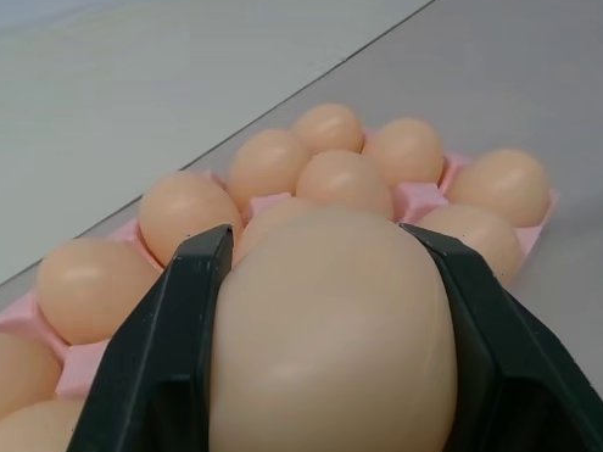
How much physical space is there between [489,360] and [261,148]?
0.171 m

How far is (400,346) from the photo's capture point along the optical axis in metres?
0.064

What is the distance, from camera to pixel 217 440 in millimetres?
62

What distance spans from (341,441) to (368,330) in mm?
14

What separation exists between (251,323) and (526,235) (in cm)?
16.3

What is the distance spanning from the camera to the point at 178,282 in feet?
0.240

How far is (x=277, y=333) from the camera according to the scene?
6.5cm

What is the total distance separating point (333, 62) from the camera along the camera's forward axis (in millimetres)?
429

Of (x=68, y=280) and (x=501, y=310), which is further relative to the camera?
(x=68, y=280)

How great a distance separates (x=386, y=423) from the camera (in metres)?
0.063

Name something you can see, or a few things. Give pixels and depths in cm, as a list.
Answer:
- egg (328, 351): 6.3 cm
- pink tray (31, 321): 15.7 cm

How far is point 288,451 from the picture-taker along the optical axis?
61 millimetres

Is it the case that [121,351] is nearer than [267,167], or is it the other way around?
[121,351]

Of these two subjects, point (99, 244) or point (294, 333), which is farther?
point (99, 244)

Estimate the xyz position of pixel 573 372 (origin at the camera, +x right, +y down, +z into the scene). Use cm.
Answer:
(3.5, 1.9, 6.4)

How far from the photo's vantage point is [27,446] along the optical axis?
0.111 m

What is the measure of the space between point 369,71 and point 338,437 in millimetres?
389

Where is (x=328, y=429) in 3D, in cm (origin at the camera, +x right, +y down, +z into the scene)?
(0.3, 2.6, 6.1)
